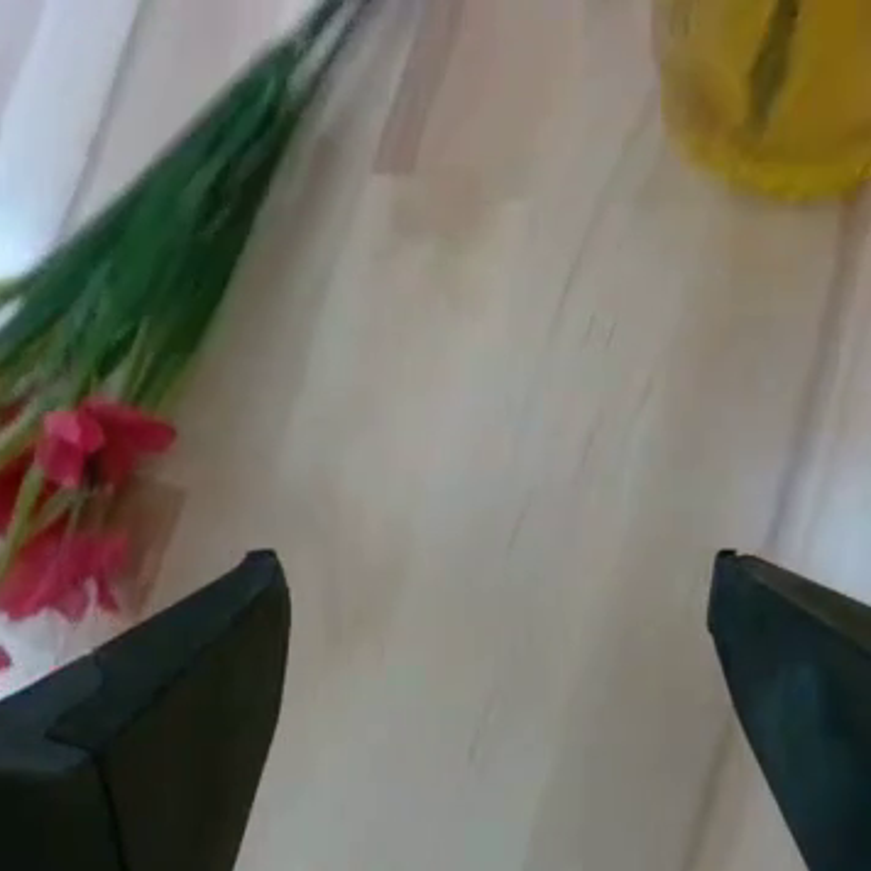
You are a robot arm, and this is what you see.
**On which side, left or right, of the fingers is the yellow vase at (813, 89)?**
right

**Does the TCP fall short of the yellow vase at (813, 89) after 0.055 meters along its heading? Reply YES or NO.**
YES

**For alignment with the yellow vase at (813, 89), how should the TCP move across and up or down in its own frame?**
right by 0.063 meters / up by 0.068 meters

